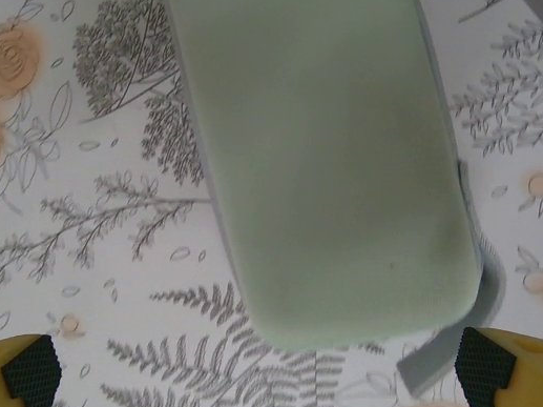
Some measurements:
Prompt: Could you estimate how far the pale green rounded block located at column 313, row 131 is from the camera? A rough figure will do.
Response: 12 cm

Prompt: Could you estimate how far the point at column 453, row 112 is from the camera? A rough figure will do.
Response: 16 cm

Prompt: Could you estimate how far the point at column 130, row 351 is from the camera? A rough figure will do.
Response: 17 cm

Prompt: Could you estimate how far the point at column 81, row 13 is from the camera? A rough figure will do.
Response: 16 cm

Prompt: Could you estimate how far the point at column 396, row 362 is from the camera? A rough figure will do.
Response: 17 cm

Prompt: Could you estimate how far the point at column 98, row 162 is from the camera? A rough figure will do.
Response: 17 cm

